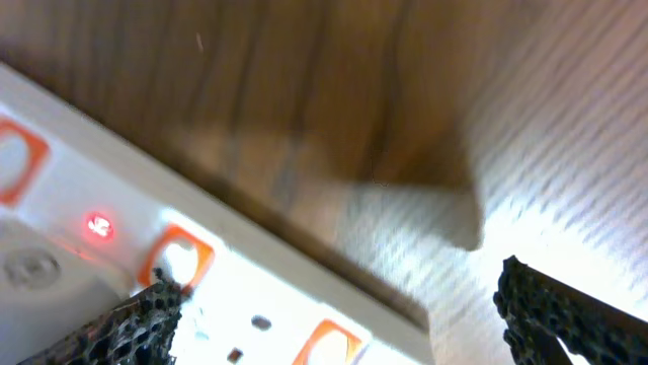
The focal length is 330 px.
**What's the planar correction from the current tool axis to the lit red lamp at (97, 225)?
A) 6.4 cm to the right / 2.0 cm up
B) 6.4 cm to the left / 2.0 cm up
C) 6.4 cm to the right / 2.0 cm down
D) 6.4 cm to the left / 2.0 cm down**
B) 6.4 cm to the left / 2.0 cm up

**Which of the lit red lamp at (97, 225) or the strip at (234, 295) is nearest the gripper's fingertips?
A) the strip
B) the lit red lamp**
A) the strip

